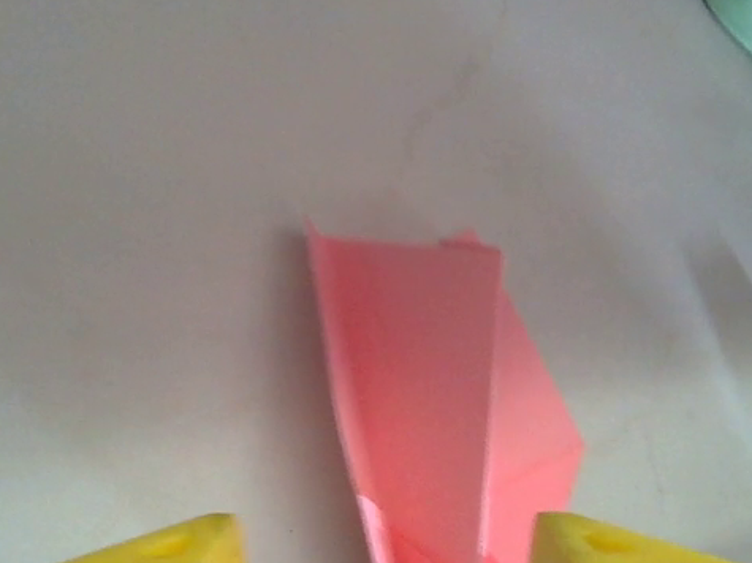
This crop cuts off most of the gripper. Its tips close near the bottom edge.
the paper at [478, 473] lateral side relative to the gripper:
right
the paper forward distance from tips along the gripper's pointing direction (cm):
8.5
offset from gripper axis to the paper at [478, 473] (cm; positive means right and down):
(3.0, 5.7)
